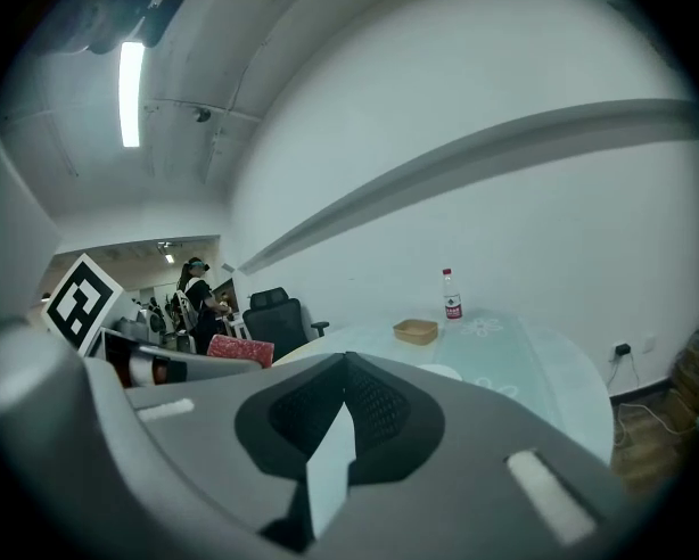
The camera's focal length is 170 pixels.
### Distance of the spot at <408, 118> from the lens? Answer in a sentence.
In this image, the depth of the spot at <408, 118> is roughly 617 millimetres.

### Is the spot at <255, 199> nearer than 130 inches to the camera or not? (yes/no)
Yes

